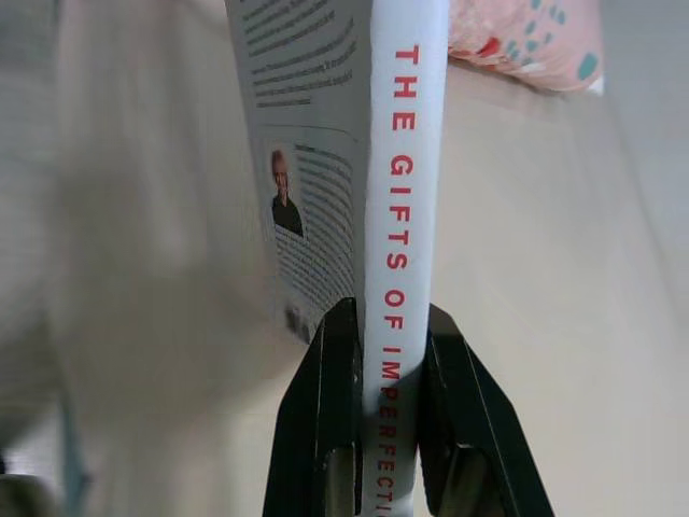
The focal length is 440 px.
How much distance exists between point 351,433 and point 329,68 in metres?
0.070

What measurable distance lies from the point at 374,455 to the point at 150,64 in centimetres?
25.9

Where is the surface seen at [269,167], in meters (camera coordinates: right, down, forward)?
(-0.028, -0.033, 0.164)

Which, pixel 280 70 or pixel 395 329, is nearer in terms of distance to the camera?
pixel 395 329

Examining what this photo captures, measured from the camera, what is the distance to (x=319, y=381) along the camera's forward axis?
0.071m

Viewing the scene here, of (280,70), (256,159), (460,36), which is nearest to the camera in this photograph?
(280,70)

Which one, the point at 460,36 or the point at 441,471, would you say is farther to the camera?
the point at 460,36

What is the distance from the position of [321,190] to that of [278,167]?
0.126 feet

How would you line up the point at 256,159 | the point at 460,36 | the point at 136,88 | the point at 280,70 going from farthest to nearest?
the point at 460,36 > the point at 136,88 > the point at 256,159 > the point at 280,70

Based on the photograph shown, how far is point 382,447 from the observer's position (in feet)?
0.267

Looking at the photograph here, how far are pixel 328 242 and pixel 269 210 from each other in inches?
2.33

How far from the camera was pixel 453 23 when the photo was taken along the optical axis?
36.4cm

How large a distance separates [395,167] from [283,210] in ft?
0.329

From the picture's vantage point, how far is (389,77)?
6.7cm

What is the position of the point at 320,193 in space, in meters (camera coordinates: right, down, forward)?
(-0.007, -0.018, 0.126)

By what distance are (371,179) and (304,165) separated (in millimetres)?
66

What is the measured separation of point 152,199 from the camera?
9.09 inches

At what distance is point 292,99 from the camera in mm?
125

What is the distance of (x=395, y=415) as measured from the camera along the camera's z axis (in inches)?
3.11

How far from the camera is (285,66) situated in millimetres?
123

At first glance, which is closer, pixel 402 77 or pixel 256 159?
pixel 402 77

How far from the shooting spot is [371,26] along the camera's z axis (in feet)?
0.215

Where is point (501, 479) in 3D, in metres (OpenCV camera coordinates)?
(0.021, 0.030, 0.061)
